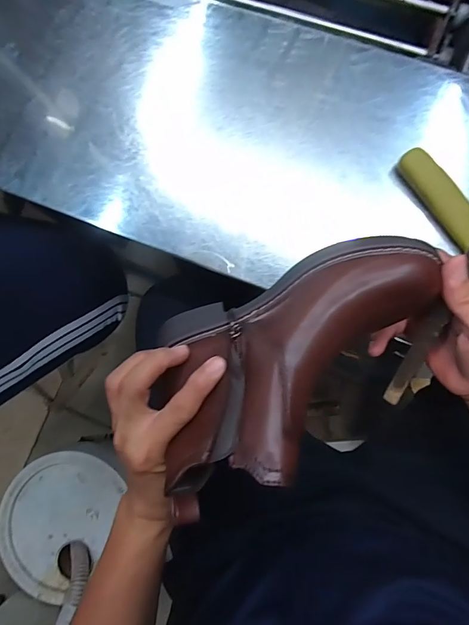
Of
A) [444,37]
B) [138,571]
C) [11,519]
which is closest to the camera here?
[138,571]

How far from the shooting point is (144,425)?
29.0 centimetres

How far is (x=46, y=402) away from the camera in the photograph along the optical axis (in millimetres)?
1158

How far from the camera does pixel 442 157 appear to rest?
1.362ft

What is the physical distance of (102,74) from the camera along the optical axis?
0.458m

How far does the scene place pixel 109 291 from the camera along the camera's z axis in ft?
2.141

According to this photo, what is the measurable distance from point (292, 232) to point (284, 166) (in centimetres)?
7.9

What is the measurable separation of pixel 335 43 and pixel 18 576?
1.077 metres

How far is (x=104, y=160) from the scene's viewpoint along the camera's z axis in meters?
0.452

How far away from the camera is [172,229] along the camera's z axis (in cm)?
42.8

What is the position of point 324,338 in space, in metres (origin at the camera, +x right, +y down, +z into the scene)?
(0.066, 0.019, 0.280)

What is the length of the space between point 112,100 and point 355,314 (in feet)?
1.262

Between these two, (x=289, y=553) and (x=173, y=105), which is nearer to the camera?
(x=289, y=553)

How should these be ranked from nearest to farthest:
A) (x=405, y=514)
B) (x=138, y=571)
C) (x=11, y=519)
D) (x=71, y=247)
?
(x=138, y=571) → (x=405, y=514) → (x=71, y=247) → (x=11, y=519)

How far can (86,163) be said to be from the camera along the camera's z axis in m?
0.454

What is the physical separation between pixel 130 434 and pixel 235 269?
0.660 feet

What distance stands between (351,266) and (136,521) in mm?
274

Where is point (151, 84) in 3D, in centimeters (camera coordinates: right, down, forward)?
(-10.0, -27.2, 45.8)

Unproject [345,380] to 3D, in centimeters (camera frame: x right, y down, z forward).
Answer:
(30.4, 18.6, 105.2)

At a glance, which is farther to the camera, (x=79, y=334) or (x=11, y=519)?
(x=11, y=519)

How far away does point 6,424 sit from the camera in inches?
43.25

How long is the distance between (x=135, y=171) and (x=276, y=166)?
0.541 feet
